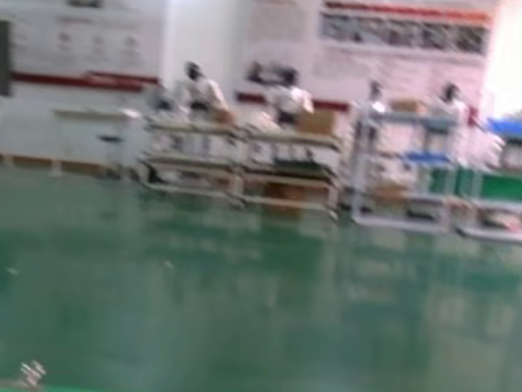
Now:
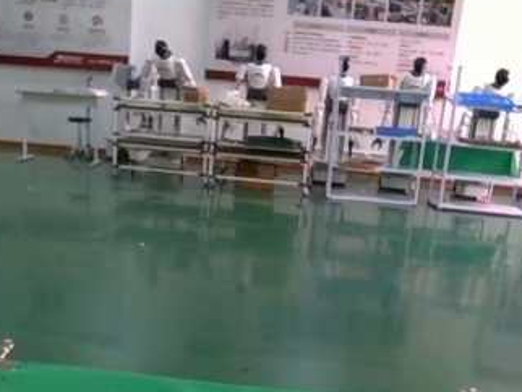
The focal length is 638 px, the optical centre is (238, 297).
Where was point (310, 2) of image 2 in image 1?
[341, 27]
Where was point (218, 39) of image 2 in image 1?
[249, 63]
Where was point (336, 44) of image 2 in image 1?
[366, 69]
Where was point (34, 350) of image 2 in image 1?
[59, 370]
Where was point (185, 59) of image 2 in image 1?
[216, 81]
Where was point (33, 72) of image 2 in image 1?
[67, 91]
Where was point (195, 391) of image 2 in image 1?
out of view
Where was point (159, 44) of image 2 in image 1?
[191, 66]
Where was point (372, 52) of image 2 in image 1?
[402, 78]
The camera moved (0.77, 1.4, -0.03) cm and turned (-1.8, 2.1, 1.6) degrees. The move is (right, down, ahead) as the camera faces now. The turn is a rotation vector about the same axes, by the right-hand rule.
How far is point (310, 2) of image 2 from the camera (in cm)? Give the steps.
Match in image 1: (341, 27)
Lens distortion: small
With the camera's turn undone = (341, 27) rotated by (1.8, -2.1, -1.6) degrees = (310, 2)
Parallax in x = 310 - 310 = 0 px, too small to triangulate
Depth ~ 599.2 cm
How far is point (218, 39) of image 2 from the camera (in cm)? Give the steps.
Match in image 1: (249, 63)
Lens distortion: small
With the camera's turn undone = (249, 63) rotated by (1.8, -2.1, -1.6) degrees = (219, 40)
Parallax in x = 219 - 218 = 1 px, too small to triangulate
Depth ~ 615.2 cm
